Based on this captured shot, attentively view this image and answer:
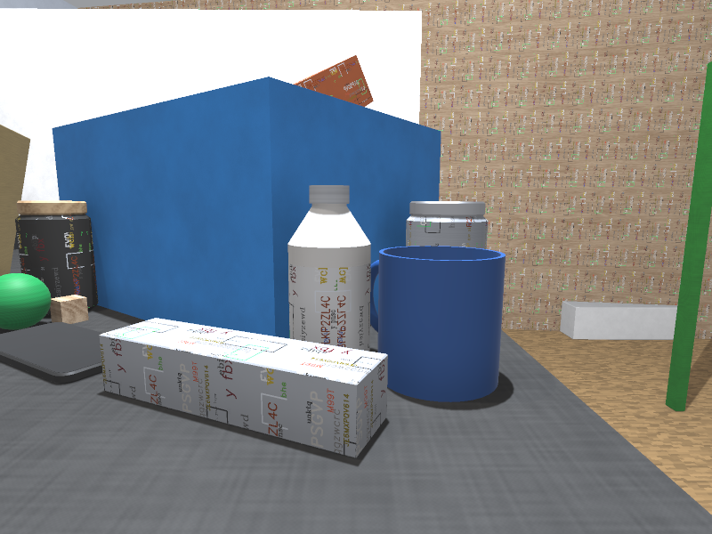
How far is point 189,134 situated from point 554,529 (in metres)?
0.38

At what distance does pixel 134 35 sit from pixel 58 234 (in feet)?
2.74

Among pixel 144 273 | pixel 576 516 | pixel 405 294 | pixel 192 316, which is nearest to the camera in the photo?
pixel 576 516

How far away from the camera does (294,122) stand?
1.110 ft

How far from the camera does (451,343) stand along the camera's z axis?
0.27 meters

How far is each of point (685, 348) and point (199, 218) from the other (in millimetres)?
2296

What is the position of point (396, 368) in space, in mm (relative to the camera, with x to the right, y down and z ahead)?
(28, 69, 290)

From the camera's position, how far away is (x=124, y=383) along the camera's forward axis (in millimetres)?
281

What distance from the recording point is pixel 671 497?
0.19 meters

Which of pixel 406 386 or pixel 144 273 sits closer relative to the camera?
pixel 406 386

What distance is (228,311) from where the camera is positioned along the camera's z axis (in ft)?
1.23

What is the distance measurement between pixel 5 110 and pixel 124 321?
1005mm

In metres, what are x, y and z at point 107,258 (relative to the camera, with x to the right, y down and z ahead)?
(-0.292, -0.010, 0.499)

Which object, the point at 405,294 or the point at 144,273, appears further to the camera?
the point at 144,273

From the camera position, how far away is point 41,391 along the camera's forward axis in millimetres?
291

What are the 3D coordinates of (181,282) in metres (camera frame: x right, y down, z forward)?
(-0.170, 0.015, 0.414)

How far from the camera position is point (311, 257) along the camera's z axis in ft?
0.97

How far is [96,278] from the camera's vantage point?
0.52 metres

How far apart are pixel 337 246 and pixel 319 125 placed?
5.09 inches

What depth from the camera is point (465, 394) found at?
279 millimetres

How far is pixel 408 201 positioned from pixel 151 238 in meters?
0.28

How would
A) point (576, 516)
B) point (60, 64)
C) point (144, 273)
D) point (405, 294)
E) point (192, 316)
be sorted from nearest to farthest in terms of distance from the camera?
point (576, 516) < point (405, 294) < point (192, 316) < point (144, 273) < point (60, 64)
